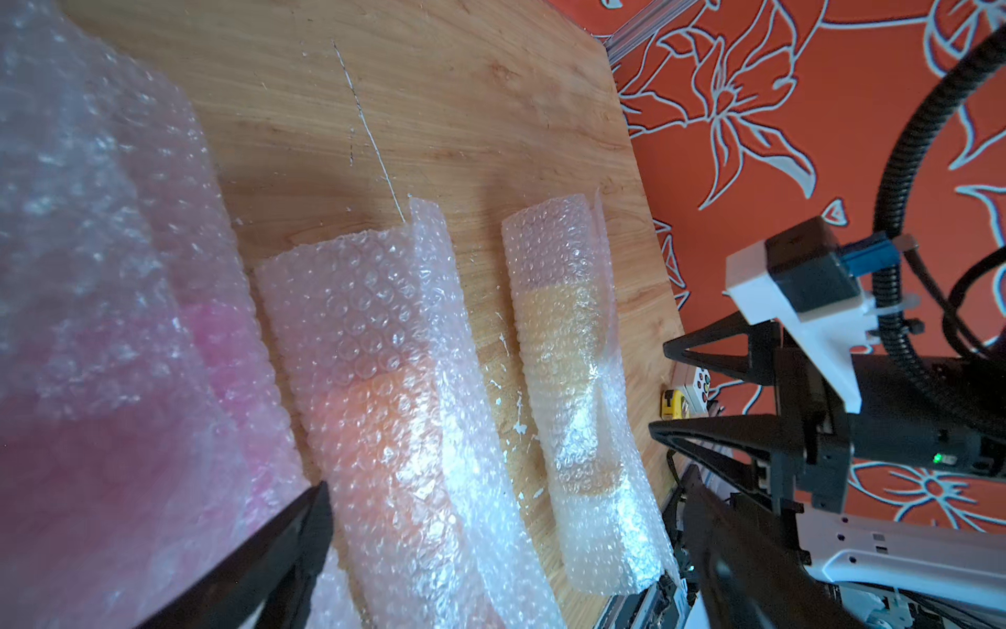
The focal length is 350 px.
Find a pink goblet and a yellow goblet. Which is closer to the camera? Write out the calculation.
Pink goblet: pixel (108, 462), depth ~ 9.2 cm
Yellow goblet: pixel (561, 326), depth ~ 29.9 cm
Comparison: 9.2 < 29.9
Closer to the camera: pink goblet
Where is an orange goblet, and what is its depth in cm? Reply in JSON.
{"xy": [375, 420], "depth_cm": 15.9}
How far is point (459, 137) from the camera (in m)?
0.34
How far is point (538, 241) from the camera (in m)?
0.30
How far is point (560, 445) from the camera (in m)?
0.31
